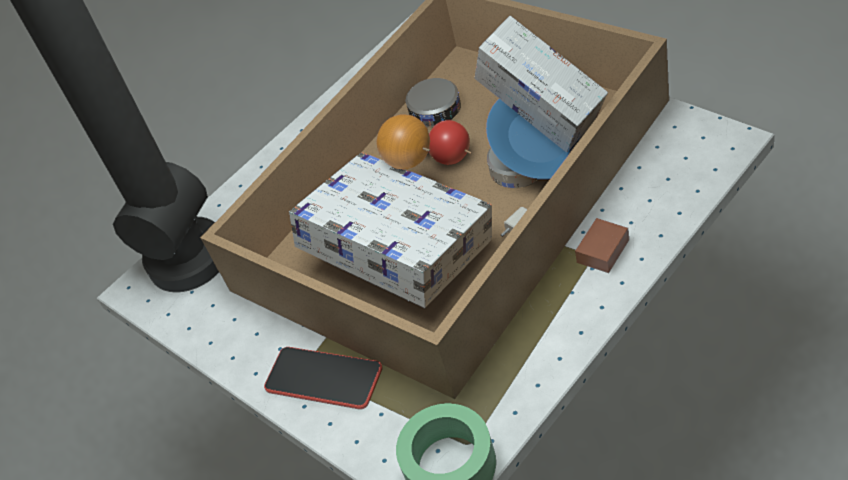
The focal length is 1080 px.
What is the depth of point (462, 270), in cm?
149.8
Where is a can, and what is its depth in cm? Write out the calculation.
Pixel: (433, 101)
Edge pixels: (408, 111), (457, 92)
Span in the image = √((457 − 408)² + (111 − 92)²) = 53 px
Actual span ≈ 8.3 cm
Depth = focal length × actual span / span in the image = 1080 × 8.3 / 53 = 169.1 cm
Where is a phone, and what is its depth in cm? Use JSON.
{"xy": [323, 377], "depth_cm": 141.9}
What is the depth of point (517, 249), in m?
1.372
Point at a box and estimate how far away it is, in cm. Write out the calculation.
Pixel: (392, 227)
Edge pixels: (316, 189), (469, 261)
Span in the image = √((469 − 316)² + (261 − 189)²) = 169 px
Actual span ≈ 23.6 cm
Depth = focal length × actual span / span in the image = 1080 × 23.6 / 169 = 150.8 cm
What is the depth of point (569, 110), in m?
1.464
